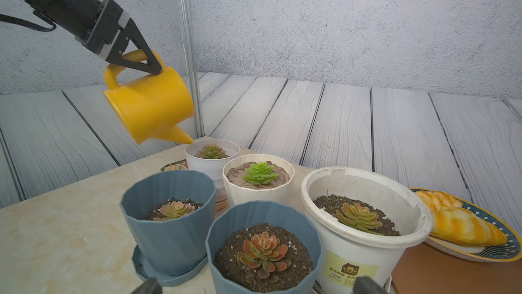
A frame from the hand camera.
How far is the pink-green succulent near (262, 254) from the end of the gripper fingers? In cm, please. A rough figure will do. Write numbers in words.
Fifteen centimetres.

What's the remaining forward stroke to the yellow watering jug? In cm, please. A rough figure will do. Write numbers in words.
Twenty-eight centimetres.

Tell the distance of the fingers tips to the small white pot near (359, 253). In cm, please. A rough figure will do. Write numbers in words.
Nineteen centimetres.

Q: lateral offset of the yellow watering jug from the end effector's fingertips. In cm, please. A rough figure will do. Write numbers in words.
Left by eighteen centimetres.

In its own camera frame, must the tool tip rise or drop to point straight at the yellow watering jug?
Up.

